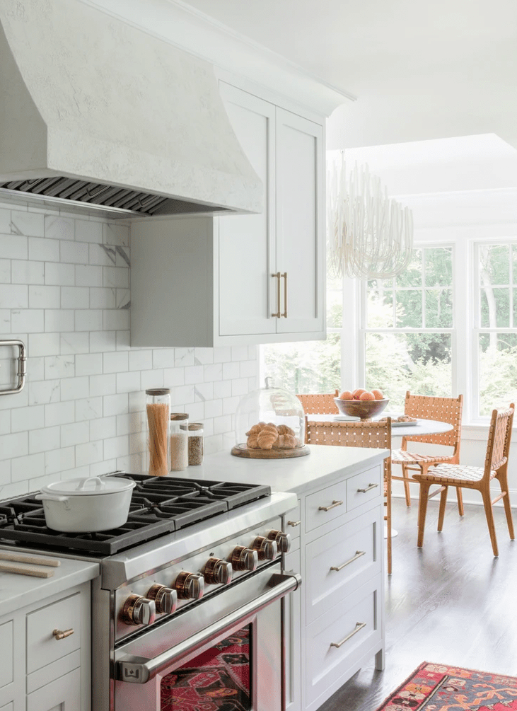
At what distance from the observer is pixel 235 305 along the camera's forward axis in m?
2.99

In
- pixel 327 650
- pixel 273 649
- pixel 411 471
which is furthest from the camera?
pixel 411 471

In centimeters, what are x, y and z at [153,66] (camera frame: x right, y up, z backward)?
(-33, 89, -245)

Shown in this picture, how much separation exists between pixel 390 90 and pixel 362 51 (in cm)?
56

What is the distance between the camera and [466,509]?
6.80m

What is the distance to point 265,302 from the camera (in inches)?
126

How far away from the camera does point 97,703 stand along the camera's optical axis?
1821 mm

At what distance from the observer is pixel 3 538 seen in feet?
6.50

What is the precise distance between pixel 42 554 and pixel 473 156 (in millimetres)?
5610

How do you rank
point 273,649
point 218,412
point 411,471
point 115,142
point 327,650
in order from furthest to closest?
point 411,471 → point 218,412 → point 327,650 → point 273,649 → point 115,142

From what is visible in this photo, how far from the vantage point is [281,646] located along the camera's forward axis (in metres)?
2.54

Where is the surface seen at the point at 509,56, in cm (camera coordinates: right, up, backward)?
(99, 118, -317)

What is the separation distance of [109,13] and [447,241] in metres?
5.09

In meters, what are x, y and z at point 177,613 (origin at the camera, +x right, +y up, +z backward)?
(-0.21, -0.67, -2.05)

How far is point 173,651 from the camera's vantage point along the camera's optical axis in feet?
6.28

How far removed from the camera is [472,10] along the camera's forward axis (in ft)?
8.75

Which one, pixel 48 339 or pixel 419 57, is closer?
pixel 48 339

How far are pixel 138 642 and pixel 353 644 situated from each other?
5.25 feet

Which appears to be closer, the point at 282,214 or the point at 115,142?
the point at 115,142

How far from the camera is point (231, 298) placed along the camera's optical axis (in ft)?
9.74

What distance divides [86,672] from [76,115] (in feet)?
4.45

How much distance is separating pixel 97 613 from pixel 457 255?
5840 millimetres

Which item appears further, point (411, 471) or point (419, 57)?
point (411, 471)
